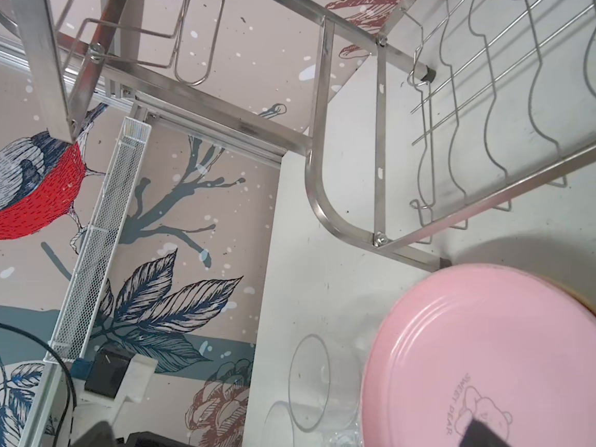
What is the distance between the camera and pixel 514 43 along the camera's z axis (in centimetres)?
33.1

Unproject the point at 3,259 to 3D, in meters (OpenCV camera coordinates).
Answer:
(-0.555, 0.065, 0.637)

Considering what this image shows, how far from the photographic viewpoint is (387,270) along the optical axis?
0.408 meters

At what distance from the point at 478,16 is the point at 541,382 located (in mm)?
346

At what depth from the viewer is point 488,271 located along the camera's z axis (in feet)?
0.800

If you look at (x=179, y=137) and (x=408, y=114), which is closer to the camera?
(x=408, y=114)

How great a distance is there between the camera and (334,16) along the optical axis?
375mm

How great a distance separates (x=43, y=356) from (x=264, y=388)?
0.415 meters

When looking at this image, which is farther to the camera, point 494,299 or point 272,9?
point 272,9

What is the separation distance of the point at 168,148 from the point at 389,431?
0.748 m

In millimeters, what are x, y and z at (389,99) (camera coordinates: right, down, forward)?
(131, -164, 509)

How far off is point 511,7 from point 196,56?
1.839 ft

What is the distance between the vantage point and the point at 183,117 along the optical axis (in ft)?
2.739

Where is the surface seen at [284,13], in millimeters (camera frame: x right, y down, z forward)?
(-24, -337, 612)

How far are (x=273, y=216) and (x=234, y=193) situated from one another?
0.379 feet

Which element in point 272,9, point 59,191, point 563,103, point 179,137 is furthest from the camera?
point 179,137

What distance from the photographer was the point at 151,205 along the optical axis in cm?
78.3

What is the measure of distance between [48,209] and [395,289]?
690mm

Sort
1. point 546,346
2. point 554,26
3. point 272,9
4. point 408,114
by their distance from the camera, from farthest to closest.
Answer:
point 272,9 > point 408,114 > point 554,26 > point 546,346

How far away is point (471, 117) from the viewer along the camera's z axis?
354 mm

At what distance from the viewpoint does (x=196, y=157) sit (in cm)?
86.2

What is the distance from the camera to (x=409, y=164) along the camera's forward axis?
425 mm

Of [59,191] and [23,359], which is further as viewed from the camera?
[59,191]
